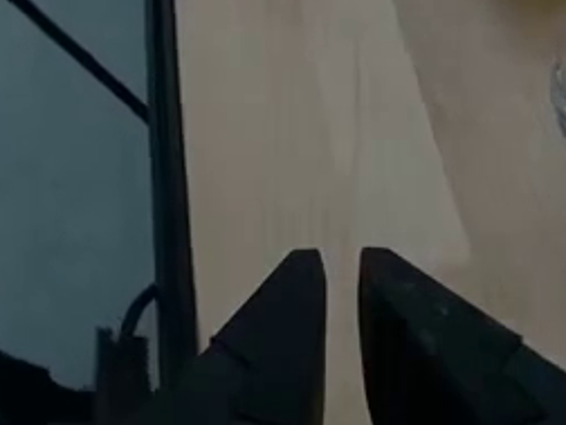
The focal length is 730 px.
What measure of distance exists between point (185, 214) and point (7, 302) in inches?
52.48

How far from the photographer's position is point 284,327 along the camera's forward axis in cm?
7.8

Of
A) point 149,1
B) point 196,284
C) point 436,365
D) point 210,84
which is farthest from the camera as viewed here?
point 149,1

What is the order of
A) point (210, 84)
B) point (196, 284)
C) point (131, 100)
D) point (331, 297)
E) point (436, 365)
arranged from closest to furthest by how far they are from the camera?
point (436, 365) < point (331, 297) < point (196, 284) < point (210, 84) < point (131, 100)

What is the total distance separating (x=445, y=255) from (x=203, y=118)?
0.480 feet

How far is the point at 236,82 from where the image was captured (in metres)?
0.35

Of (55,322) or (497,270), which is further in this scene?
(55,322)

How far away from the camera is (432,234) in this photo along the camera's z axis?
0.27m

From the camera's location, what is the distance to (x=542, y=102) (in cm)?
26.5

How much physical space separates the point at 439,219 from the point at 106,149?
137.6 centimetres

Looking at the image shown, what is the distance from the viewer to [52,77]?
1.78 m

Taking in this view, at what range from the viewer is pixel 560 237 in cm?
24.5

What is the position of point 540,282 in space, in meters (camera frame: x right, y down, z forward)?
(0.084, 0.022, 0.243)

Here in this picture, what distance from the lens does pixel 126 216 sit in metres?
1.45

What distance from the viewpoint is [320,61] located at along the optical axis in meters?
0.33

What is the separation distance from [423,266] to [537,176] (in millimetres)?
51

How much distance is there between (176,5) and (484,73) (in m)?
0.19

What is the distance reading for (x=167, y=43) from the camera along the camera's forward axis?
39.3cm

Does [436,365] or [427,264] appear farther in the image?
[427,264]

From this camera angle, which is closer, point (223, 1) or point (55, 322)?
point (223, 1)

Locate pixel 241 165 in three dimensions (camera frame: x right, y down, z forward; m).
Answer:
(-0.019, -0.022, 0.330)

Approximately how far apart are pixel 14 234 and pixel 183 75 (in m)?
1.37

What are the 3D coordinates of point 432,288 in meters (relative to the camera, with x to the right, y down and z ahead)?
(0.018, 0.009, 0.090)
